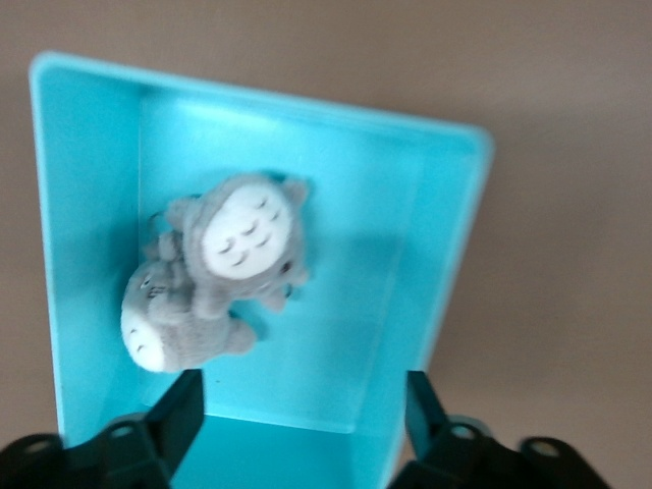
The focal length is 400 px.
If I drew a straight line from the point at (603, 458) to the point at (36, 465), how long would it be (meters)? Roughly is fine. 0.52 meters
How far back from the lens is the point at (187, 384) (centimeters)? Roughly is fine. 14 centimeters
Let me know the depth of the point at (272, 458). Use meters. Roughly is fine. 0.37 meters
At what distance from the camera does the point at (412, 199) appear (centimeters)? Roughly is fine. 32 centimeters
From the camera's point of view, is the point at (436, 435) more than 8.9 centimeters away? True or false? true
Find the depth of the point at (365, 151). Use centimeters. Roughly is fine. 31 centimeters
